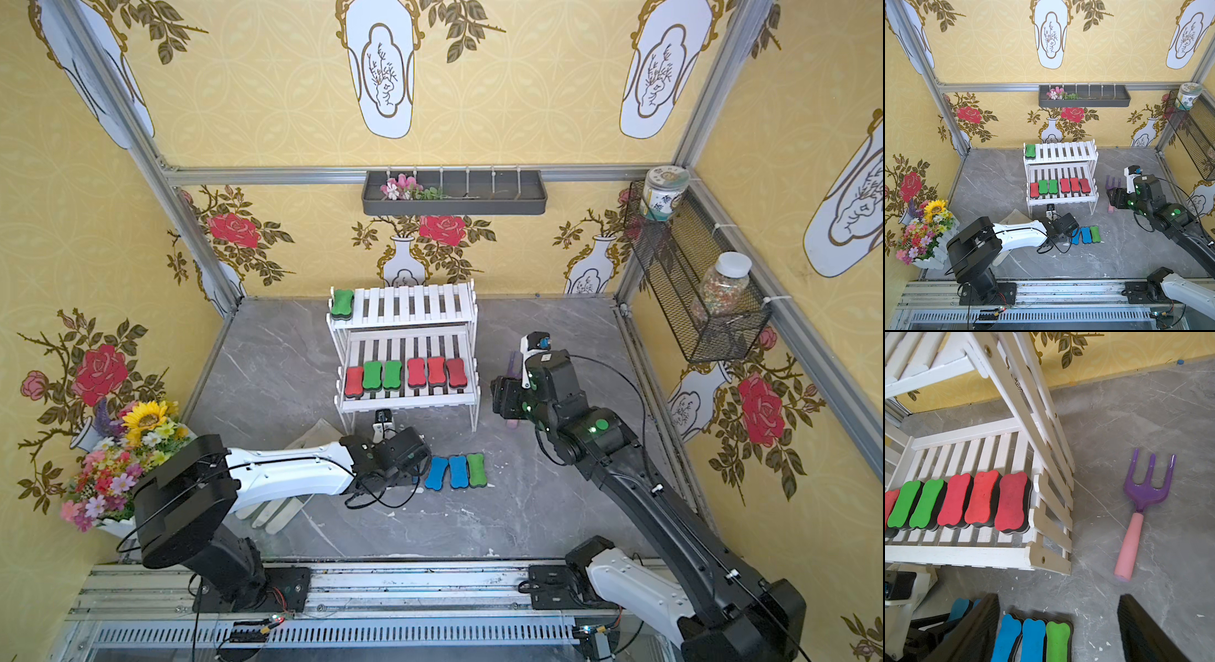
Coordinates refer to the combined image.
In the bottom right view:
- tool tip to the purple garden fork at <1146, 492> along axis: 23 centimeters
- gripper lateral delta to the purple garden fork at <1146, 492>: right by 16 centimeters
